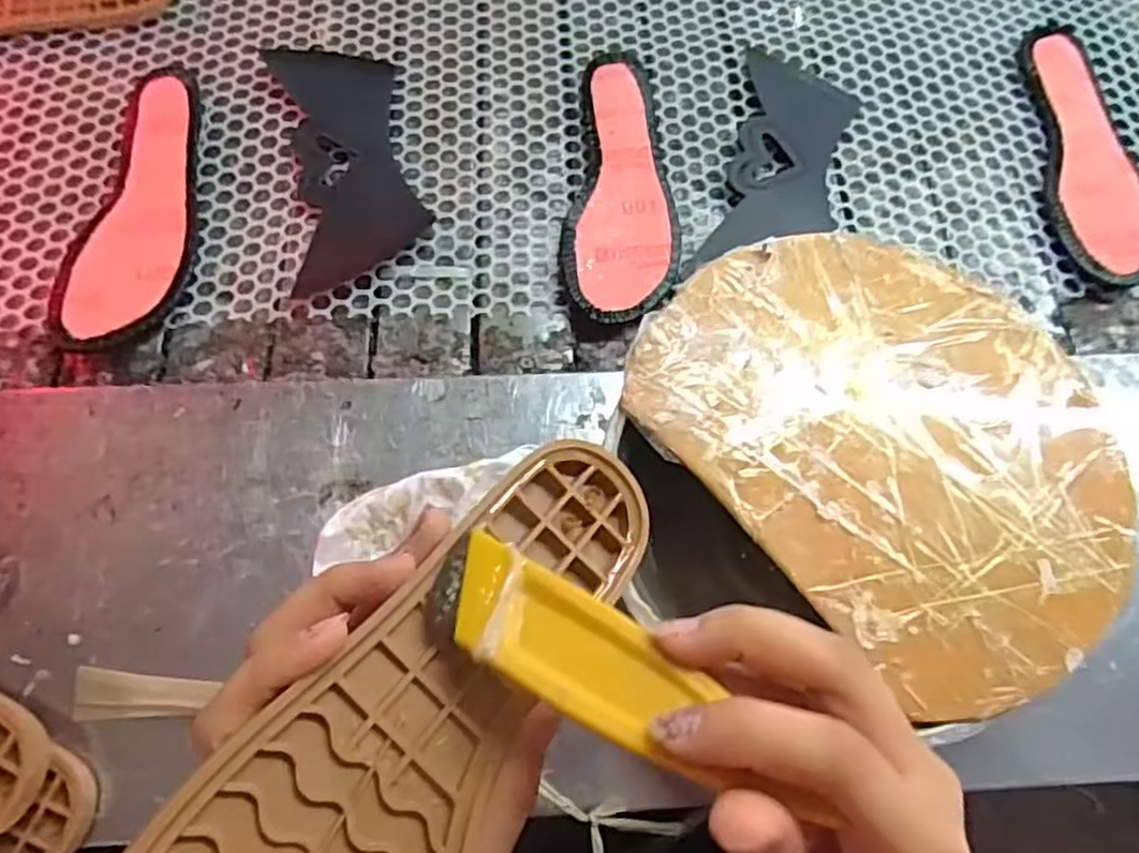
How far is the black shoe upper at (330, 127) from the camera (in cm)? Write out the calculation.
Edges: (284, 47), (313, 295)
True size ≈ 17.9 cm
Apparent size = √((313 − 284)² + (295 − 47)²) = 250 px
Focal length ≈ 740 px
Distance = focal length × true size / apparent size = 740 × 17.9 / 250 = 53.0 cm
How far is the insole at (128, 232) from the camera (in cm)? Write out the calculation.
Edges: (192, 77), (76, 349)
True size ≈ 20.2 cm
Apparent size = √((192 − 76)² + (349 − 77)²) = 296 px
Distance = focal length × true size / apparent size = 740 × 20.2 / 296 = 50.5 cm
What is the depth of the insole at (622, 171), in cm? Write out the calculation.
Edges: (630, 53), (610, 324)
True size ≈ 19.3 cm
Apparent size = √((630 − 610)² + (324 − 53)²) = 272 px
Distance = focal length × true size / apparent size = 740 × 19.3 / 272 = 52.5 cm
